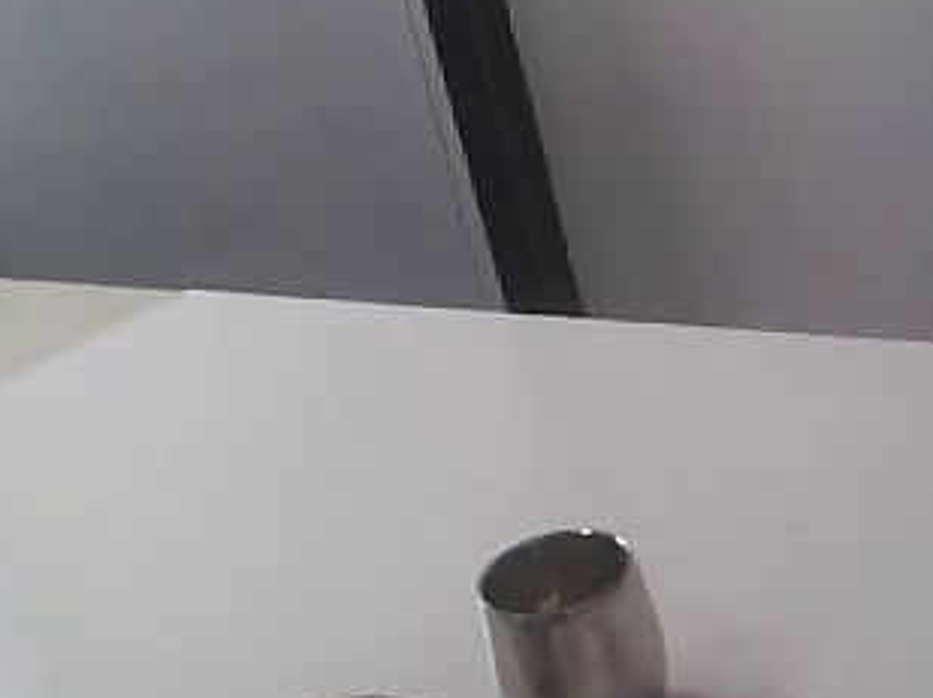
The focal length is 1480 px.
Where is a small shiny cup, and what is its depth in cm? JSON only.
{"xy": [575, 639], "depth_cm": 61.2}
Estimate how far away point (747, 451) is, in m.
0.86
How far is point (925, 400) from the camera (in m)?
0.87
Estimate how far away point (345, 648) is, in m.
0.76
